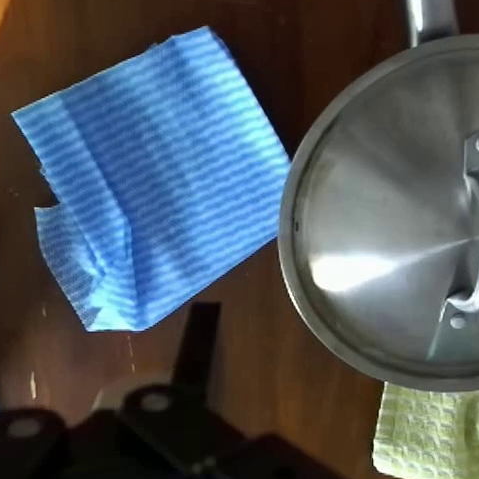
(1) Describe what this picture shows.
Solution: A folded blue striped cloth lies on a dark brown wooden surface beside a lidded silver metal pan, with a yellow-green textured cloth or sponge at the lower right and part of a dark gripper at the lower left.
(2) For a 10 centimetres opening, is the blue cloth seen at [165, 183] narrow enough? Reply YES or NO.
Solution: NO
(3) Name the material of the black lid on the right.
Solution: The lid is silver metal, not black.
